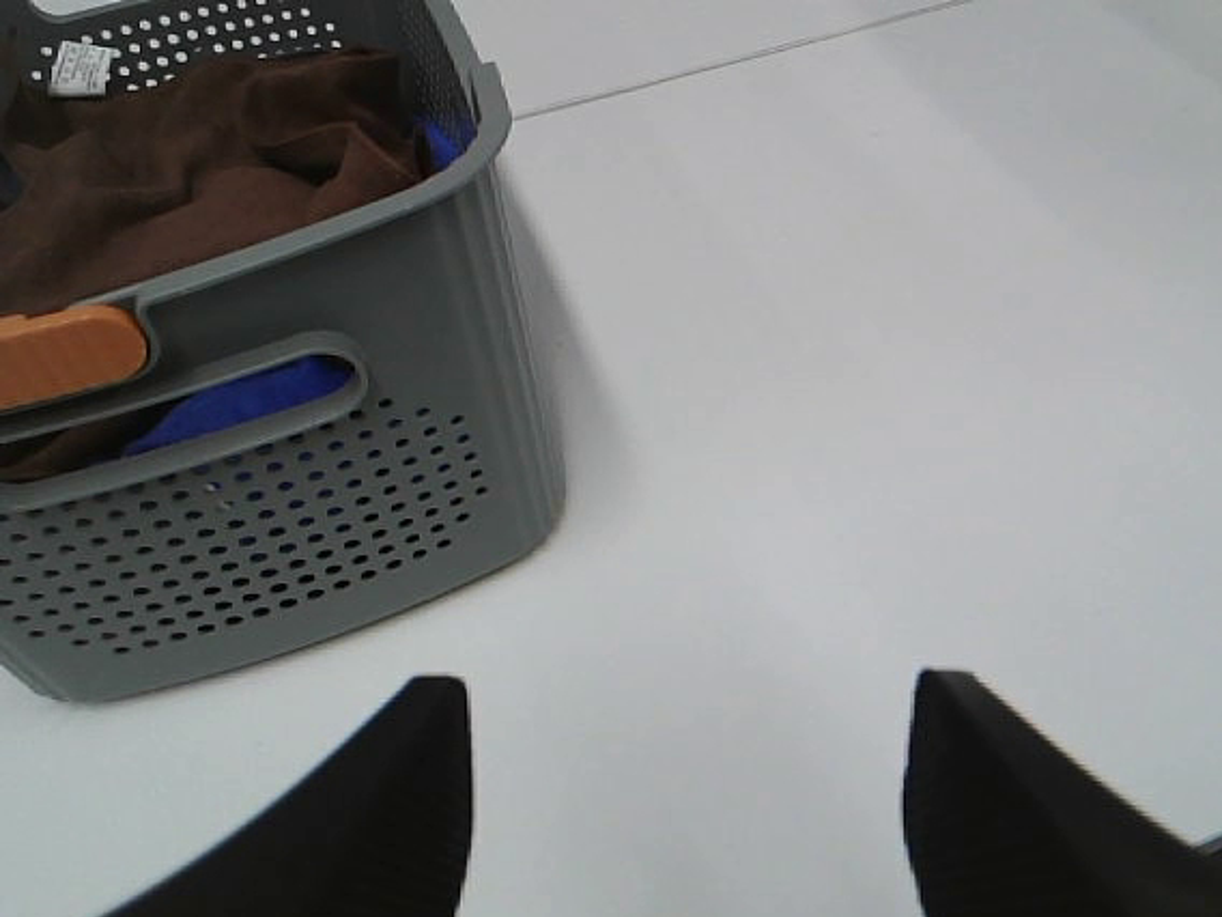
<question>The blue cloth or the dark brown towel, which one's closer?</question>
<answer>The blue cloth.</answer>
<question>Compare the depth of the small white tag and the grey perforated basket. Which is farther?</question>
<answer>The small white tag.</answer>
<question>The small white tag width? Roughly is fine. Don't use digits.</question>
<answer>Thirty millimetres.</answer>
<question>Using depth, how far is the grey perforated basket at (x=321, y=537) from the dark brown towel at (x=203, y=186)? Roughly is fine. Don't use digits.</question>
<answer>Two hundred three millimetres.</answer>
